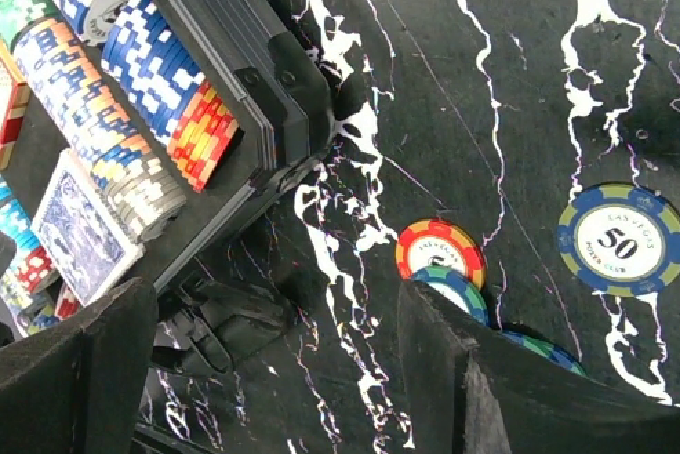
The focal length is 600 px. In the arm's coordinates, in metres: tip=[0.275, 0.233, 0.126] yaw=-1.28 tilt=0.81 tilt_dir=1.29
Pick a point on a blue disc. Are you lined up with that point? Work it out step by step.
Blue disc: pixel (622, 239)
Going straight down, the gripper lands at: (475, 166)
Error right in the image ~ 0.055 m
Error up in the image ~ -0.011 m
Image right, in the arm's axes = (cos(yaw), sin(yaw)) = (cos(-1.28), sin(-1.28)) = (0.287, -0.958)
Image up, in the arm's axes = (-sin(yaw), cos(yaw)) = (0.958, 0.287)
Move = error right * image right + error up * image up = 0.055 * (0.287, -0.958) + (-0.011) * (0.958, 0.287) = (0.005, -0.056) m
New position = tip + move = (0.275, 0.233) + (0.005, -0.056) = (0.280, 0.177) m
Distance to move = sqrt(0.005**2 + (-0.056)**2) = 0.056 m
Lined up (within 0.02 m)? 0.056 >= 0.02, so no
